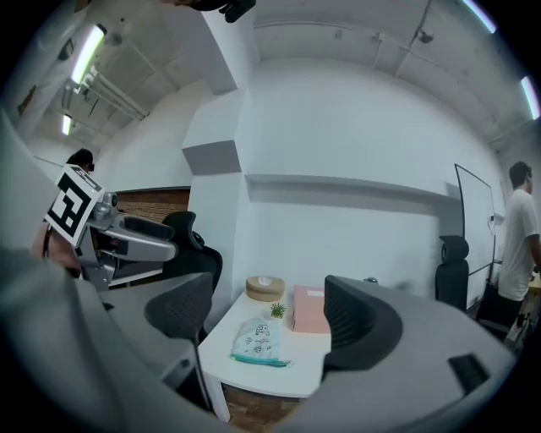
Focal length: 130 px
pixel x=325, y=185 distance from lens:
847 millimetres.
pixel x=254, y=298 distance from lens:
608 millimetres.
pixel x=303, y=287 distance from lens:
658 millimetres.
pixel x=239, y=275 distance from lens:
803 millimetres.
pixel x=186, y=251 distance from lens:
628 millimetres.
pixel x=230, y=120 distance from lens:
655 millimetres.
